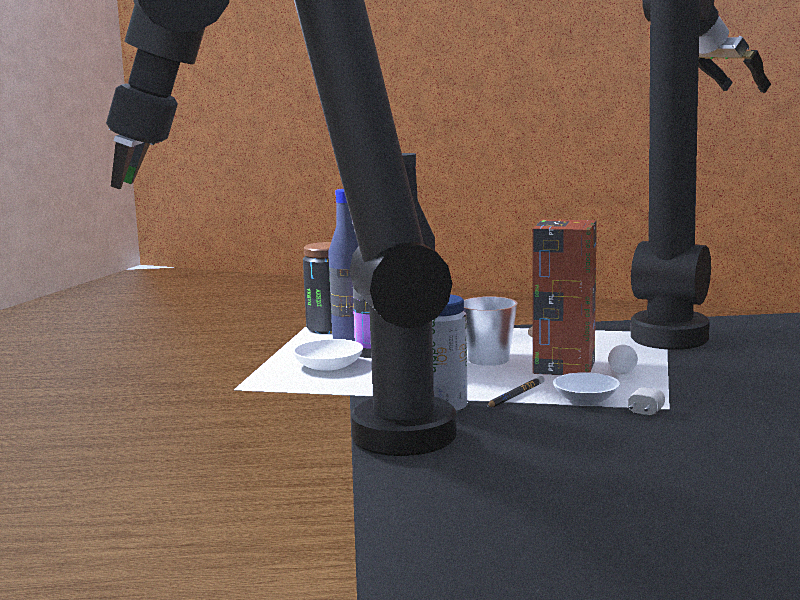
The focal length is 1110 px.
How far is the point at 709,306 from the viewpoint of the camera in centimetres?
491.3

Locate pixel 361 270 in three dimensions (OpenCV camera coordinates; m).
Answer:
(-0.043, -0.033, 1.238)

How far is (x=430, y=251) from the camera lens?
3.946ft

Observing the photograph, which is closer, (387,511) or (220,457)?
(387,511)

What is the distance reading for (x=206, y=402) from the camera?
3839 millimetres

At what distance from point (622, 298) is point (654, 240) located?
3.526 meters

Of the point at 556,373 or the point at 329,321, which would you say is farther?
the point at 329,321

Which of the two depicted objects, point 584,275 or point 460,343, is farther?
point 584,275

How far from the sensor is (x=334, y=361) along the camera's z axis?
1.532 m

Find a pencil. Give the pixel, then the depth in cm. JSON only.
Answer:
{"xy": [515, 391], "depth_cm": 142.4}

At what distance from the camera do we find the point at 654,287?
63.54 inches

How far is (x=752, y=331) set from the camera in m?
1.695

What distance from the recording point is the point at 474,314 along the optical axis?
5.049 ft

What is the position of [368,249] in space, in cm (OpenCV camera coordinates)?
(-3.5, -5.6, 121.6)

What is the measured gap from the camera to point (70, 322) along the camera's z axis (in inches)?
195.98

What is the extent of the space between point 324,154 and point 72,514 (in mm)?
2930

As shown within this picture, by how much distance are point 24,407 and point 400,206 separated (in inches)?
117.65

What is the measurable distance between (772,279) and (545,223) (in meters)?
3.562
